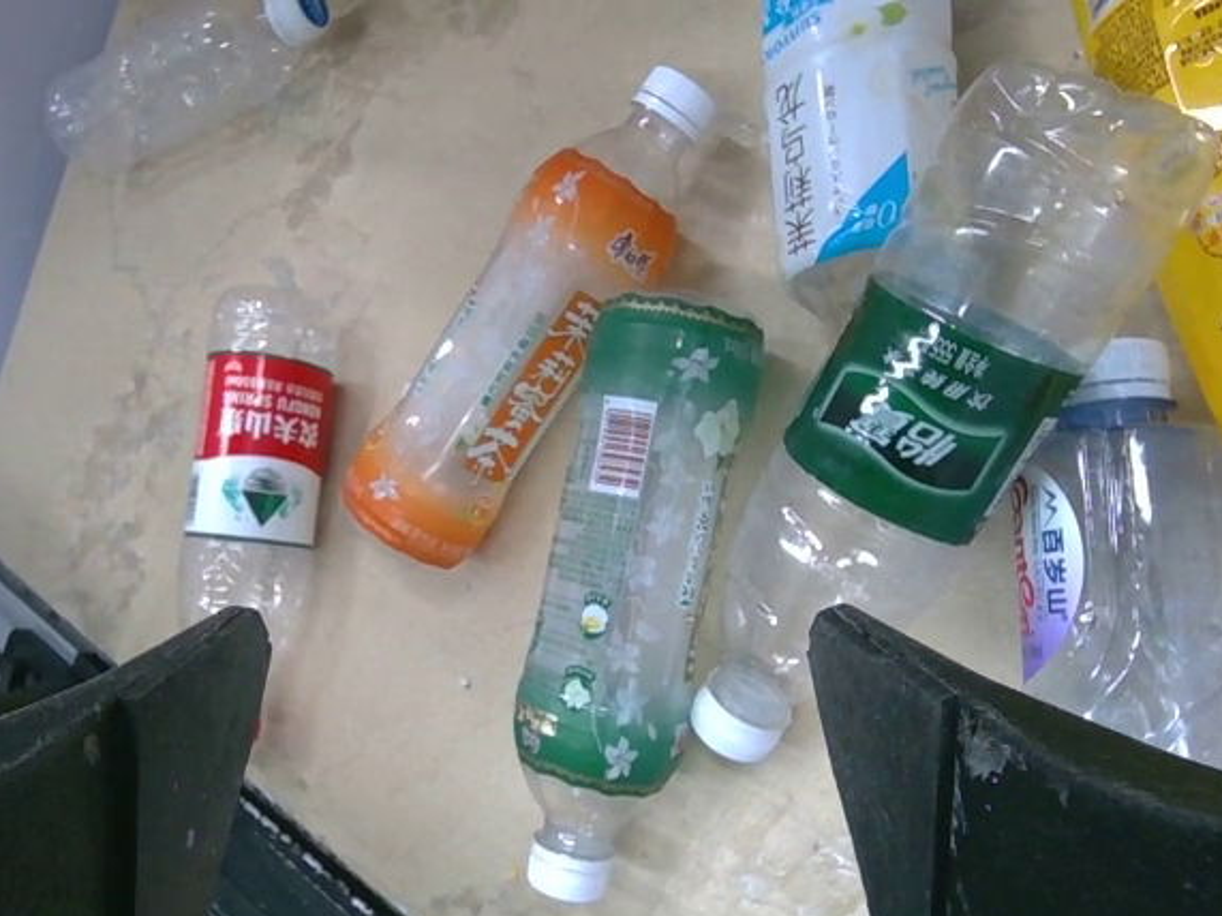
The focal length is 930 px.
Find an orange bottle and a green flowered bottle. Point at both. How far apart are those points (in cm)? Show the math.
Orange bottle: at (587, 245), depth: about 34.6 cm
Green flowered bottle: at (670, 384), depth: about 31.5 cm
Difference in the image plane: about 6.3 cm
Depth difference = 34.6 - 31.5 = 3.1 cm
Distance = sqrt(difference in the image plane^2 + depth difference^2) = sqrt(6.3^2 + 3.1^2) = 7.0 cm
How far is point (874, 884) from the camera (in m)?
0.123
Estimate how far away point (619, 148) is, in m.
0.353
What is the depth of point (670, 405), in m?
0.315
